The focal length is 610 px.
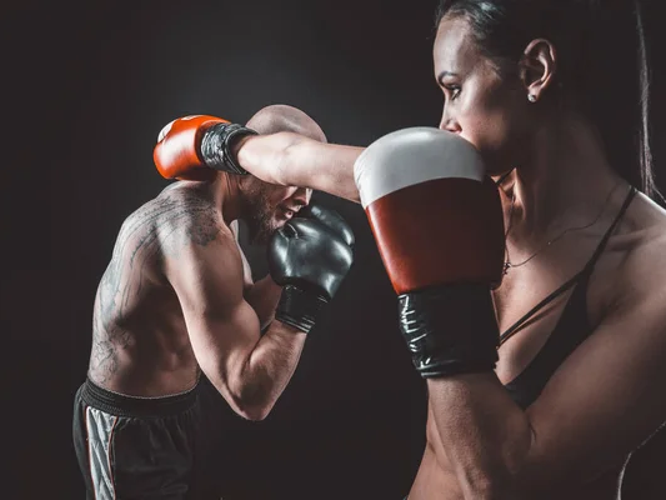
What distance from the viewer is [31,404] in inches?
106

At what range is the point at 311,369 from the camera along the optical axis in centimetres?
300

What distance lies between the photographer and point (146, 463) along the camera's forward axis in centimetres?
174

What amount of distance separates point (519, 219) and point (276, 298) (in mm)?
1131

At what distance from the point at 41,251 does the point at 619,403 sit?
8.40ft

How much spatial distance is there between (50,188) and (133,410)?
1366 millimetres

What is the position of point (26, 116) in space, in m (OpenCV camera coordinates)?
(-1.32, -0.57, 2.65)

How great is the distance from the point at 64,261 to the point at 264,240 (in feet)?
3.95

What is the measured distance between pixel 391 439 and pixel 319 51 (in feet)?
6.35

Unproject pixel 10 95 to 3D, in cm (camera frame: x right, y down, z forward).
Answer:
(-137, -66, 262)

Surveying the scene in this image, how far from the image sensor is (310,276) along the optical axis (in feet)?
5.63

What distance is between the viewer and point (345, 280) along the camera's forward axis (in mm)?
3056

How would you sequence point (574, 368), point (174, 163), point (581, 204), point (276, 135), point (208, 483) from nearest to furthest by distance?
point (574, 368), point (581, 204), point (276, 135), point (174, 163), point (208, 483)

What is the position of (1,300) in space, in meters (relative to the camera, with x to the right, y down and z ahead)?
(-1.43, 0.22, 2.65)

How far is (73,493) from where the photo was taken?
2735 millimetres

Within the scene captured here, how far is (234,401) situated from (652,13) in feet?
3.99

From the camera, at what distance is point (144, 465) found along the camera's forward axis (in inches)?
68.3

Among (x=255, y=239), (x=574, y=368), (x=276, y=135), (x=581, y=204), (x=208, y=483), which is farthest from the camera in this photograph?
(x=208, y=483)

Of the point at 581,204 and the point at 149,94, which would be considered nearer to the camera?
the point at 581,204

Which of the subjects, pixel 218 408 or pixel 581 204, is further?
pixel 218 408

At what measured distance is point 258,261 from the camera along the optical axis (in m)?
2.98

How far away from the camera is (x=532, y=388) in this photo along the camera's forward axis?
0.84 metres

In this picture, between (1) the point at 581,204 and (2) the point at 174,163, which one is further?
(2) the point at 174,163
